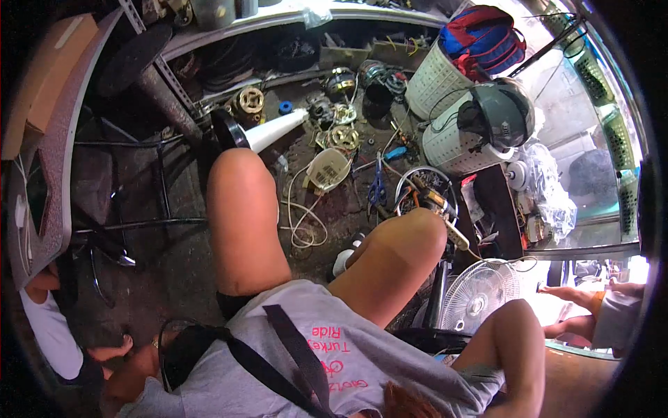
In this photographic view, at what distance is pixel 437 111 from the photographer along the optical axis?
0.797 meters

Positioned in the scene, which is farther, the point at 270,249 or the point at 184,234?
the point at 184,234

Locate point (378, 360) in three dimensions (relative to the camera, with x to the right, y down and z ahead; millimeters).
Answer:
(64, 185, 210)

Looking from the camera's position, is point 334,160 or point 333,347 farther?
point 334,160

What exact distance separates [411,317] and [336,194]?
58.0 centimetres

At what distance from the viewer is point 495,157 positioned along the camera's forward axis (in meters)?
0.555

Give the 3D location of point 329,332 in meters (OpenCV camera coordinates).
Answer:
(0.004, 0.148, 0.229)

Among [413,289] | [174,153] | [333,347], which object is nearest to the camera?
[333,347]

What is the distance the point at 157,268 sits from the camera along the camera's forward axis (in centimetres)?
70.4

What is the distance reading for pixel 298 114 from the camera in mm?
739

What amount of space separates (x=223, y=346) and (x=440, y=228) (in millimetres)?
385

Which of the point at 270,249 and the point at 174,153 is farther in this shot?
the point at 174,153

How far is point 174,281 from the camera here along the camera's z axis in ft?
2.299

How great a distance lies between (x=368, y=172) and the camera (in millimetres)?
817

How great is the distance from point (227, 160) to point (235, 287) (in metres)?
0.239

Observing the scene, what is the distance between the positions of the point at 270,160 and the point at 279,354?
2.422 feet

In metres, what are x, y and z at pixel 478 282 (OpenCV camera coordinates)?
(0.647, 0.307, 0.707)

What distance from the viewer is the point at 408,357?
19.7cm

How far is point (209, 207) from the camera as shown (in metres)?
0.329

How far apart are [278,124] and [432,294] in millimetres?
811

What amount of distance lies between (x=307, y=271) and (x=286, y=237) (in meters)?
0.149

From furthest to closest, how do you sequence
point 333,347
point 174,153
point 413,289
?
point 174,153 → point 413,289 → point 333,347

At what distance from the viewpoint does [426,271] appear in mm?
375
